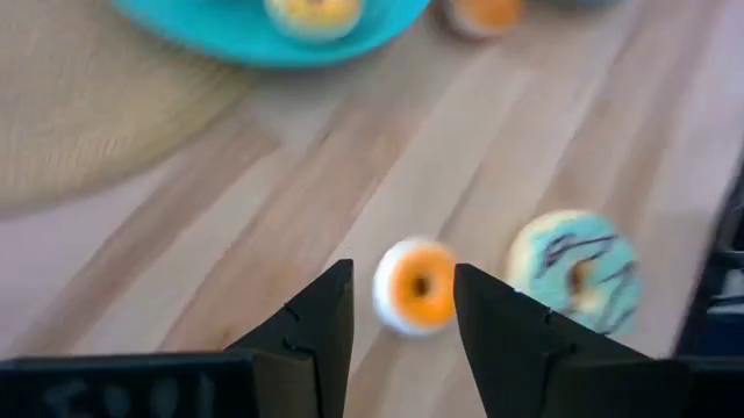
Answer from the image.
camera to the green-frosted donut at (572,266) distance pls
20.3 cm
Left or right: where is the green-frosted donut at (572,266) relative to the jaws?
right
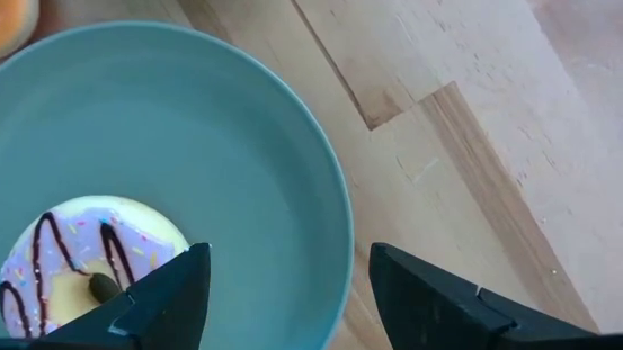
camera to the white purple-striped donut at (89,270) distance pls
14.8 cm
Left or right: where is the white purple-striped donut at (89,270) relative to the jaws?
left
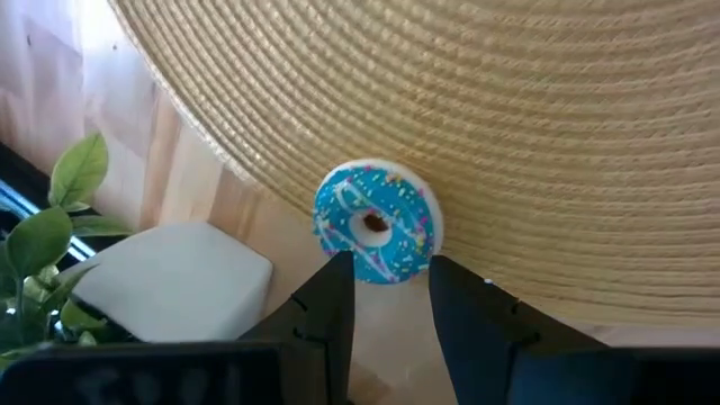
camera to the green plant distance pls
12.3 cm
Left or right: where is the green plant relative to the jaws?
left
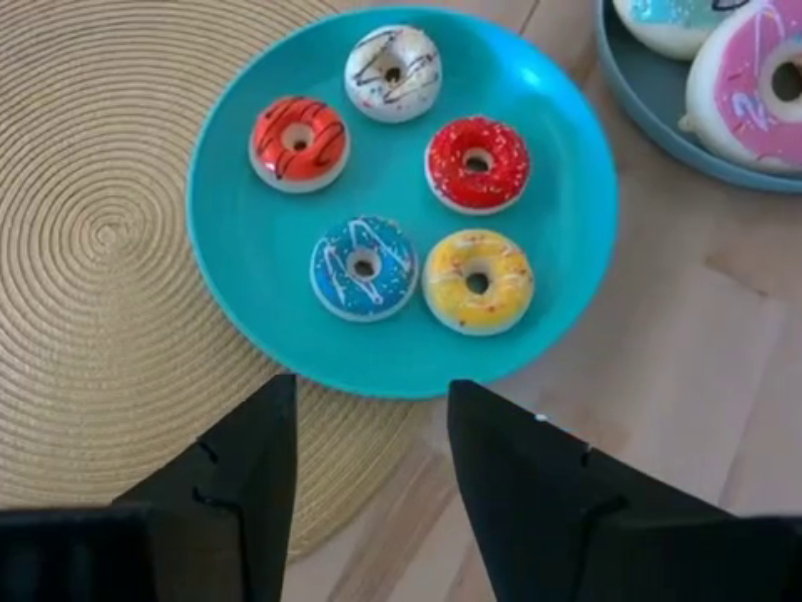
camera to the turquoise plate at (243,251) distance pls
26.0 cm
Left or right: where is the turquoise plate relative to the jaws?
left
